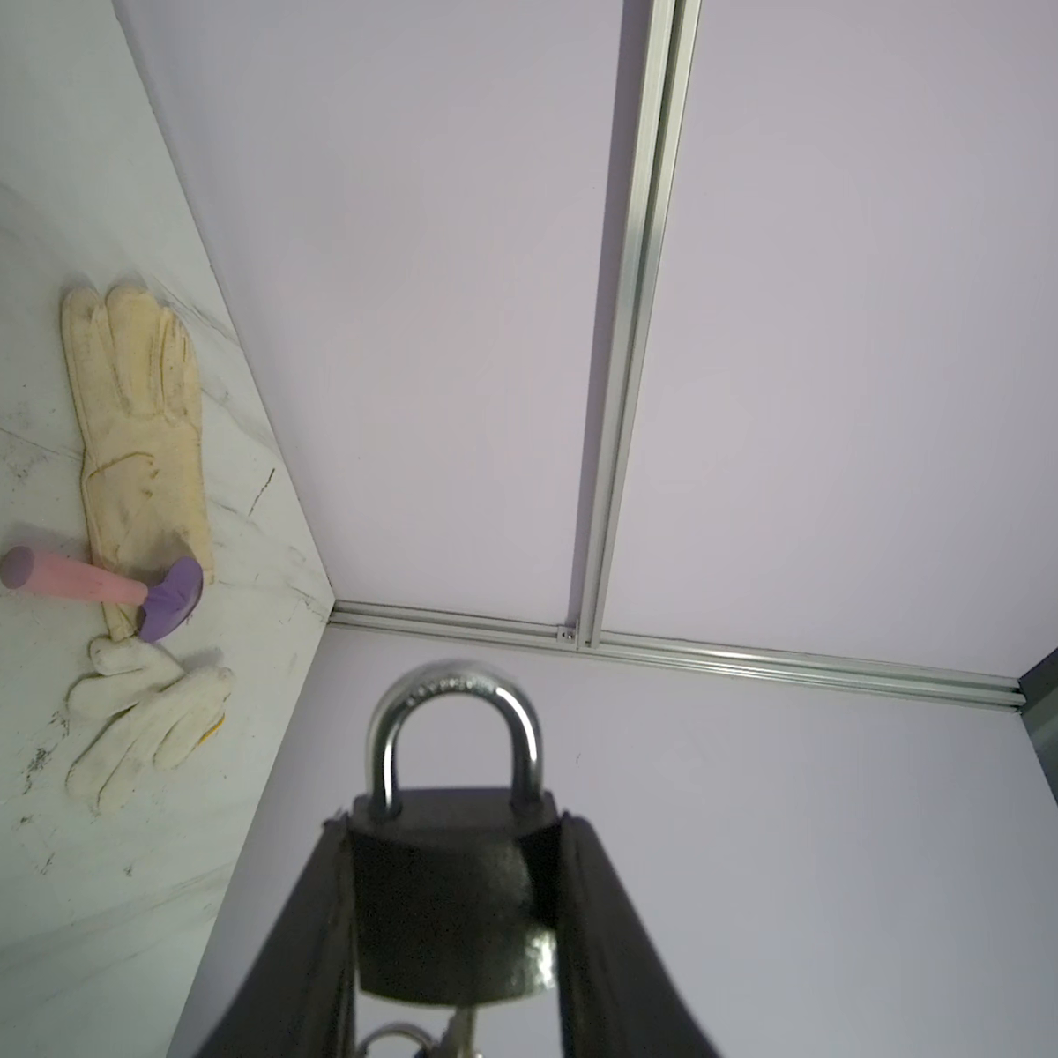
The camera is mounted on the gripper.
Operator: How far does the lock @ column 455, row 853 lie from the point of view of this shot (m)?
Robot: About 0.088 m.
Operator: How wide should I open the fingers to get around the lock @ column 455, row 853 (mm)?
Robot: About 32 mm.
